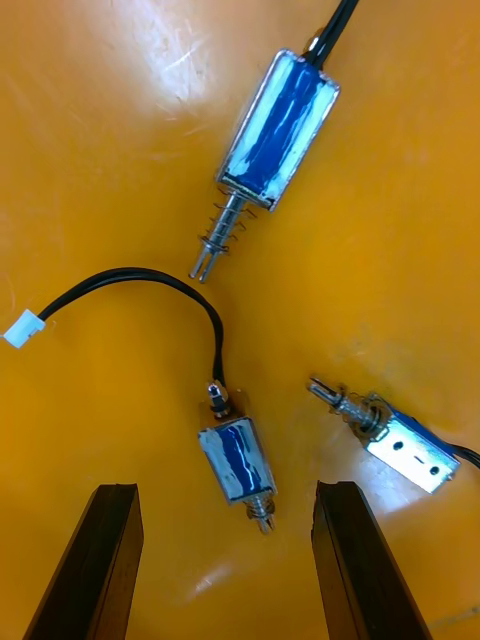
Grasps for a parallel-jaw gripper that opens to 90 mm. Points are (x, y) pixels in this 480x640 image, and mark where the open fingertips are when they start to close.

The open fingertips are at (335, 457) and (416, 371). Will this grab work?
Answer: Yes

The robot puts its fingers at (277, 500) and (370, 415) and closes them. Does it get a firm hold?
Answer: No

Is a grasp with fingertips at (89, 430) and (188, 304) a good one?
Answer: No

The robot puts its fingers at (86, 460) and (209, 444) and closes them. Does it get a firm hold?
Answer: No

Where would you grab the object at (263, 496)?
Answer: [[184, 467], [299, 434]]

